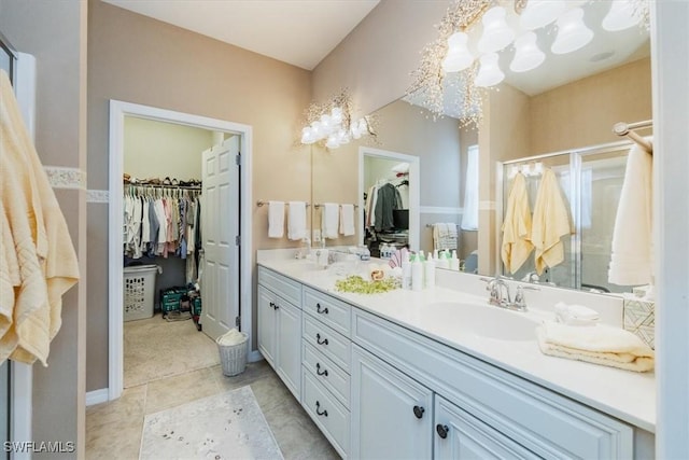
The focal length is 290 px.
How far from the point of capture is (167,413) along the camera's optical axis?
1886 mm

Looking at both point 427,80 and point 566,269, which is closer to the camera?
point 566,269

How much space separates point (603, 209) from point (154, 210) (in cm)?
424

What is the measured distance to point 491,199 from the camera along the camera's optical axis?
56.7 inches

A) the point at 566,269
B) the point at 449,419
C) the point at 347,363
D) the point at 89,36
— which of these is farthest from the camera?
the point at 89,36

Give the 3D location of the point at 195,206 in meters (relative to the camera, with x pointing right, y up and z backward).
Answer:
(-2.03, 0.32, -3.88)

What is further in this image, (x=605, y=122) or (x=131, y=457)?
(x=131, y=457)

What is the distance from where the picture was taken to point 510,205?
53.1 inches

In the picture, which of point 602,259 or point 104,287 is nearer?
point 602,259

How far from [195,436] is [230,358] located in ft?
2.14

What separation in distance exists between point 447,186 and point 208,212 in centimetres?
263

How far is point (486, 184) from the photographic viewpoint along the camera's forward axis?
4.81 feet

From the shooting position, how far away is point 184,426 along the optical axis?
5.78ft

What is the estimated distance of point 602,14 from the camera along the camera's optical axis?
3.49 feet

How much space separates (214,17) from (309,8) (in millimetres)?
749

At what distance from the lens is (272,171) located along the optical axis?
2729 mm

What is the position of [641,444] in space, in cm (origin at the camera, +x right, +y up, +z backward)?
(58, -42, -56)

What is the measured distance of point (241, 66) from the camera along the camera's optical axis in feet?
8.45

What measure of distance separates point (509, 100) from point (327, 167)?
1.69m

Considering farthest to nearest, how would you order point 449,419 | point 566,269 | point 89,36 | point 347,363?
point 89,36 > point 347,363 > point 566,269 > point 449,419

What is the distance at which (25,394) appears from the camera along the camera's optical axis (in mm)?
1129

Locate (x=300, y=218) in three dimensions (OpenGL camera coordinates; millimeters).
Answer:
(-424, 115, -2777)

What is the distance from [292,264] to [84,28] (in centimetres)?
188
